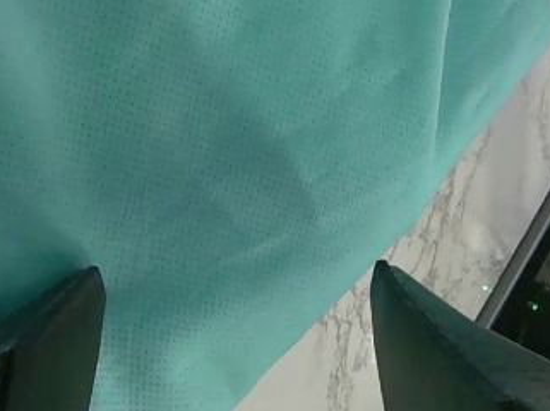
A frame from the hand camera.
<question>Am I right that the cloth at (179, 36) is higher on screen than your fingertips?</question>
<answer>Yes</answer>
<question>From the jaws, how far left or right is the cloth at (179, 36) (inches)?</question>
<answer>Left: 0.4 in</answer>
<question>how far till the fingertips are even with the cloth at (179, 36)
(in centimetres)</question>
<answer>3.8 cm</answer>
